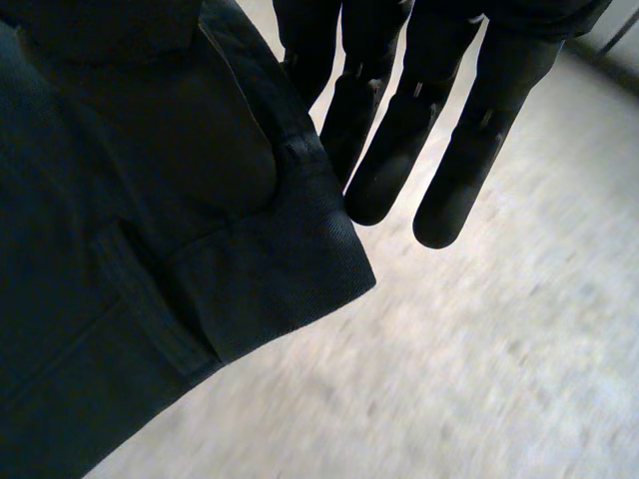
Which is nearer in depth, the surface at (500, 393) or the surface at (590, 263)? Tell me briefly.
Should be the surface at (500, 393).
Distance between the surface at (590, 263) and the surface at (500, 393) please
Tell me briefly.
About 14.0 inches apart.
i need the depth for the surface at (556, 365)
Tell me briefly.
24.5 inches.
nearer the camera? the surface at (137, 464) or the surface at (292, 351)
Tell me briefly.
The surface at (137, 464), by the look of it.
